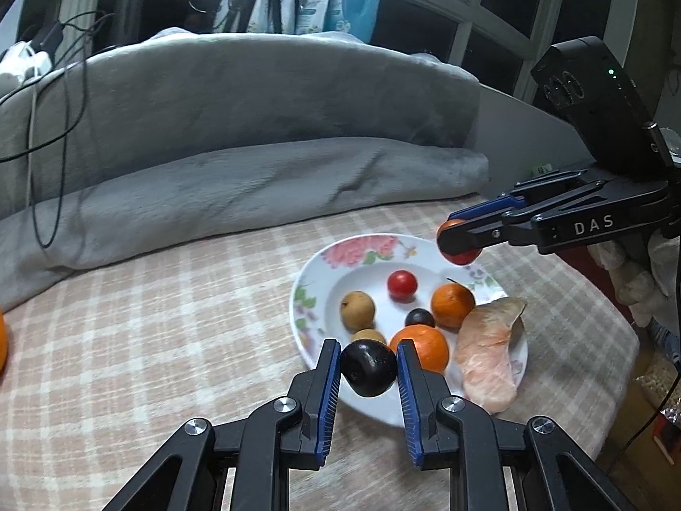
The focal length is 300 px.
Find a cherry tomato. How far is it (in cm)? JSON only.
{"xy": [402, 284], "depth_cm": 23.7}
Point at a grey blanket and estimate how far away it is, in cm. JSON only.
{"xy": [211, 193], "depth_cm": 24.7}
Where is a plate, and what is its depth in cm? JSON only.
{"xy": [356, 263], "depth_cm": 24.8}
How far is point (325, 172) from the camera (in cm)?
31.8
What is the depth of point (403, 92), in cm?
33.6
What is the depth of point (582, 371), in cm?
22.3
